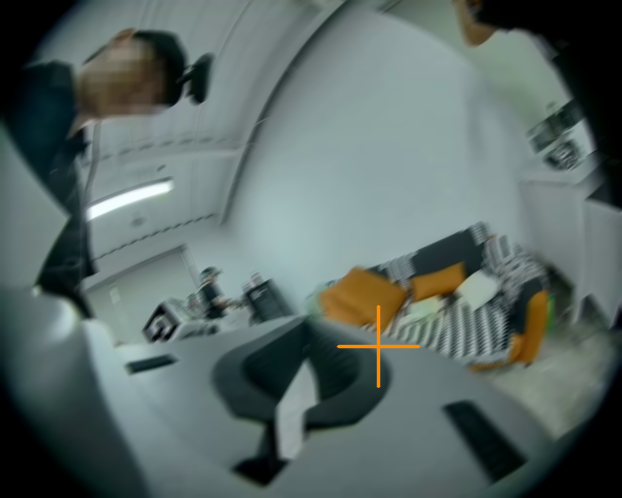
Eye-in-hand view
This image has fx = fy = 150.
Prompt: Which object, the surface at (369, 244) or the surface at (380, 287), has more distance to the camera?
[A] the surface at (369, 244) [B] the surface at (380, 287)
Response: A

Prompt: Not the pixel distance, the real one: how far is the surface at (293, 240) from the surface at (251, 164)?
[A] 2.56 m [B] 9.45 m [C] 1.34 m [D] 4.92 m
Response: C

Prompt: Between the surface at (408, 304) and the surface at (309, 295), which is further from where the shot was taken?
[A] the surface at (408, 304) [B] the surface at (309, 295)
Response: B

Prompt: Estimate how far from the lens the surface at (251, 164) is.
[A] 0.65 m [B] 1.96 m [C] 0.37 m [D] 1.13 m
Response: B

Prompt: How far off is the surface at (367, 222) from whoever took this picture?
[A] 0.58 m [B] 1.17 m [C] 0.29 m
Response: B

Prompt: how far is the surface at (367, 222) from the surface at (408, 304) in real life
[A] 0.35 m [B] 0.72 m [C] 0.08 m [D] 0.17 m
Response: B

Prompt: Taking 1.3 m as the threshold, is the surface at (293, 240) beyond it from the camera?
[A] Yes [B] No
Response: A

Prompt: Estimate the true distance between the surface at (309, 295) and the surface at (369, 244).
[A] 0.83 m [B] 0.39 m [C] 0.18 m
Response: A

